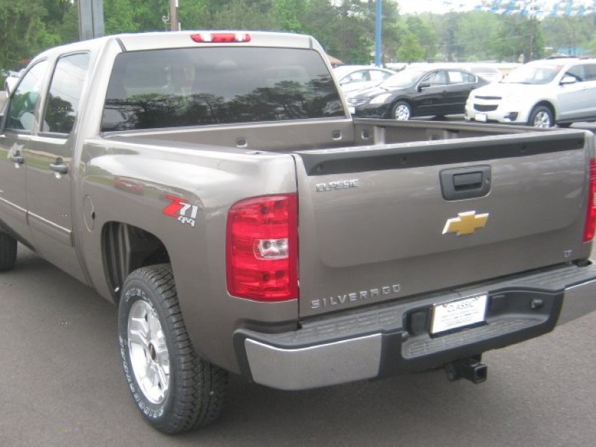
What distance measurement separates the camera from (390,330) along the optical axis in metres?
2.89

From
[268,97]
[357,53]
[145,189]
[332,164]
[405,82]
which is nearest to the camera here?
[332,164]

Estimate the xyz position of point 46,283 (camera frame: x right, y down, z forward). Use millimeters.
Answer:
(-2106, 500, 6044)

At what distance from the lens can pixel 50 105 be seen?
4749 millimetres

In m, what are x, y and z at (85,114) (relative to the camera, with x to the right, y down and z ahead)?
(-1.21, -0.62, 4.13)

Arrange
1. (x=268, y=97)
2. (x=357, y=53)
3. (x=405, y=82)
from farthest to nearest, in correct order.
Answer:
(x=357, y=53), (x=405, y=82), (x=268, y=97)

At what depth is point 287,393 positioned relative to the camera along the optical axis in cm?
402

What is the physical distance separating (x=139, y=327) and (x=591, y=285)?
2.21 m

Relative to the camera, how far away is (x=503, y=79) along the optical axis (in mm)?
18765

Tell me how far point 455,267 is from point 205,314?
3.69 ft

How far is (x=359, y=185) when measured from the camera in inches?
113

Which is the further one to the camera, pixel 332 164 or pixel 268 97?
pixel 268 97

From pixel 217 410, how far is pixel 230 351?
555mm

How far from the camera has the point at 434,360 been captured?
121 inches

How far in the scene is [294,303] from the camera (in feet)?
9.34

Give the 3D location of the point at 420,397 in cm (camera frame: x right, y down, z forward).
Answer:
(67, 95, 395)

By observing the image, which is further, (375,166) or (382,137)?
(382,137)

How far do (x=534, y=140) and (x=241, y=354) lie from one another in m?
1.63

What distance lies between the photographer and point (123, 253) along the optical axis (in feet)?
12.5

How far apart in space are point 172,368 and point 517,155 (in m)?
1.82

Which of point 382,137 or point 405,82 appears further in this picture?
point 405,82

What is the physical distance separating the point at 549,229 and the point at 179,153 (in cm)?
177

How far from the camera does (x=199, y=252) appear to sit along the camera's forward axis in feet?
9.70
